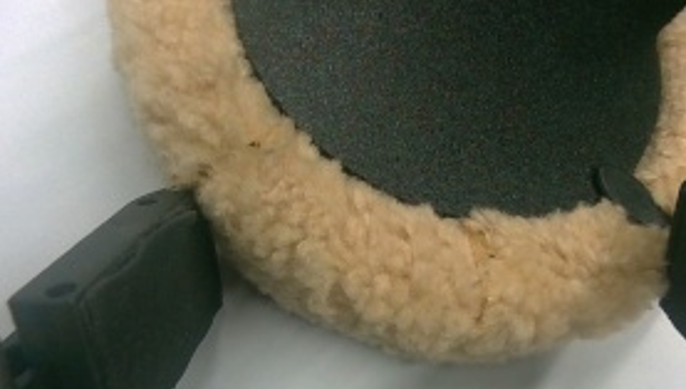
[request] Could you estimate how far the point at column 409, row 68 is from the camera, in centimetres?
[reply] 9.5
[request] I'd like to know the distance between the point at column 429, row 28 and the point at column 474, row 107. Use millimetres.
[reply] 17
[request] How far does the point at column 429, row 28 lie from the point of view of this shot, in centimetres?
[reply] 9.9
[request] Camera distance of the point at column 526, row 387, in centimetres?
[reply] 10.8
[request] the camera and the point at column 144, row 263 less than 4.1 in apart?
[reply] yes
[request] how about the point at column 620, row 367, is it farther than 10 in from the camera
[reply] no
